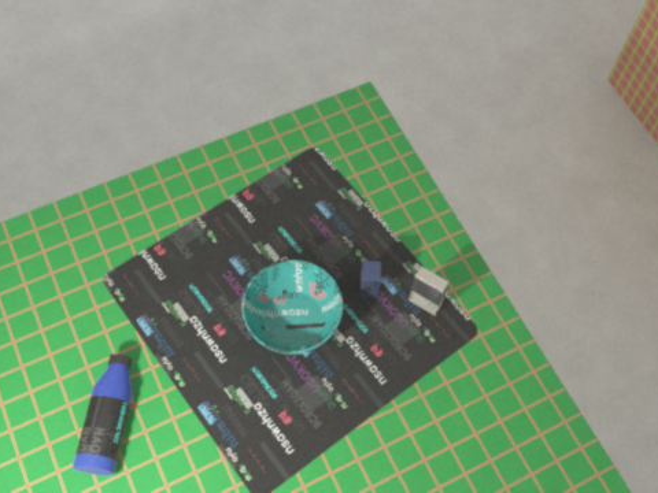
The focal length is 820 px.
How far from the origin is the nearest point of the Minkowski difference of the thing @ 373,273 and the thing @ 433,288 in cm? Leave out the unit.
4.5
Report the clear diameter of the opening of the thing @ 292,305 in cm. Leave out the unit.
13.2
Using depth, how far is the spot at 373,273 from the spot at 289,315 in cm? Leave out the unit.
13.5
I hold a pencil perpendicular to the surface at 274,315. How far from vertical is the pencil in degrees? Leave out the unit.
0
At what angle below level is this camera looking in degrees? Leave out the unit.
63
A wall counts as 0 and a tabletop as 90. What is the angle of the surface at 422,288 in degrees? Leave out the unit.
1
